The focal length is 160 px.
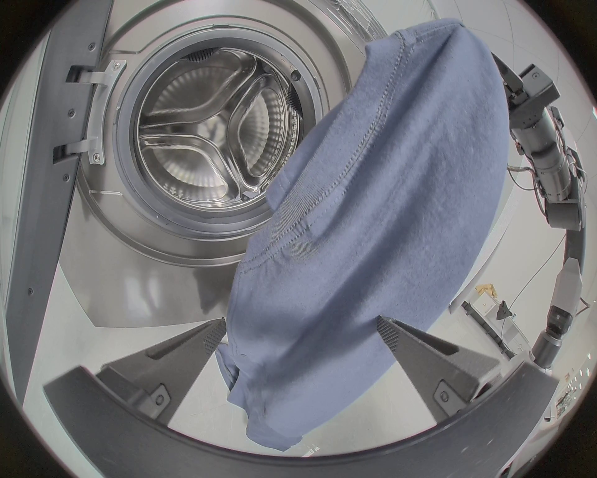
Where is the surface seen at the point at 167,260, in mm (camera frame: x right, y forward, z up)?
(-233, 239, -39)

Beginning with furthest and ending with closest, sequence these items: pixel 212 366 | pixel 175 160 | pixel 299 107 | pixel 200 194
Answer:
1. pixel 200 194
2. pixel 175 160
3. pixel 212 366
4. pixel 299 107

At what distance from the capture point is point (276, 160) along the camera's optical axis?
0.559 meters

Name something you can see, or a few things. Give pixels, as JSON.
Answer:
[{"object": "garment", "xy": [373, 217]}]

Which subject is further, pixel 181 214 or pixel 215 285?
pixel 215 285

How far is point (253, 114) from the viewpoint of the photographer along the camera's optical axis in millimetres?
417

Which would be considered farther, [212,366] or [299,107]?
[212,366]

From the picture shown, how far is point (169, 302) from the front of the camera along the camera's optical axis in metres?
0.288

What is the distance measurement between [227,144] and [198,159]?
101 mm

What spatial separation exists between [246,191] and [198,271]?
1.097ft

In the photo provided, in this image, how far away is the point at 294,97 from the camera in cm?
24.4

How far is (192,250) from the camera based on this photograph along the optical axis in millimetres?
266

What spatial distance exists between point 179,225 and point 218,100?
37.4 cm

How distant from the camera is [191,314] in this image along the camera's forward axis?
1.144ft

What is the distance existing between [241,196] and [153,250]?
1.221 feet

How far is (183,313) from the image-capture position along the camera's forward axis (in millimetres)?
331

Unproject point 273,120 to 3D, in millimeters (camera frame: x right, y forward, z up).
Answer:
(-83, 462, 393)

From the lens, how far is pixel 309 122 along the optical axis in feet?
0.847
